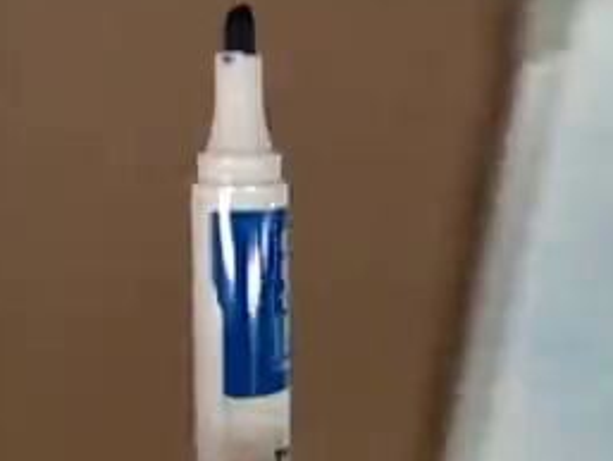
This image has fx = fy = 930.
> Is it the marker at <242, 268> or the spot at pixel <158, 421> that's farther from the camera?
Probably the spot at pixel <158, 421>.
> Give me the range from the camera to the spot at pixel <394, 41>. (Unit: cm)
The depth is 35.6 cm.
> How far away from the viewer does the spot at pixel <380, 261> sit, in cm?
Close to 38.8 cm.
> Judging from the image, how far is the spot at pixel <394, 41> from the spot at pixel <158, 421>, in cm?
It comes to 19.6 cm.
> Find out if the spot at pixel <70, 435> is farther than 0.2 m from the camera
yep
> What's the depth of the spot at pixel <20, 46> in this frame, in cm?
It's roughly 35.5 cm from the lens.
